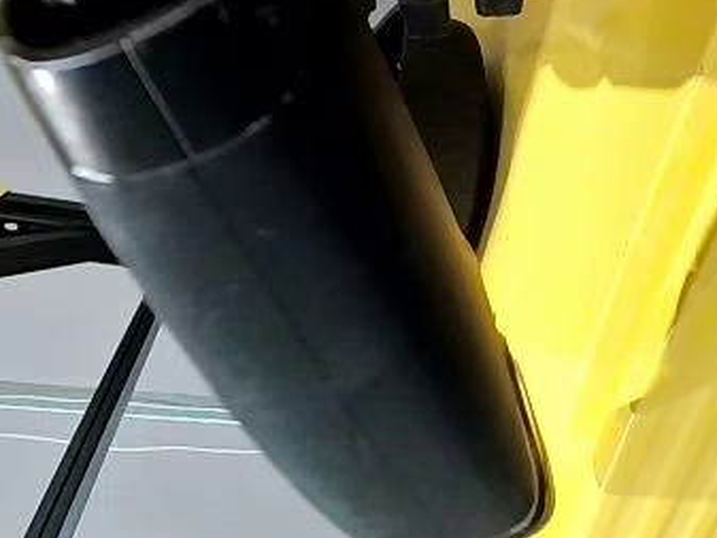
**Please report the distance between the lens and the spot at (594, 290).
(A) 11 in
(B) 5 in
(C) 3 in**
B

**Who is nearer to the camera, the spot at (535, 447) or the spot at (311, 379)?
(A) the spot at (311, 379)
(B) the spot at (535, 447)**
A

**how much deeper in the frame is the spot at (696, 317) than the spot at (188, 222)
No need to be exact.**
2 in.

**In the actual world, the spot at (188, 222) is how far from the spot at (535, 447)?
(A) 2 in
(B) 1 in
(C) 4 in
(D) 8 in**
A

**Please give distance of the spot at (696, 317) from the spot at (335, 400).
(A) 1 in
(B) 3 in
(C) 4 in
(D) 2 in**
B

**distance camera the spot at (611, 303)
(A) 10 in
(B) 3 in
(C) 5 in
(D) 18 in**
C

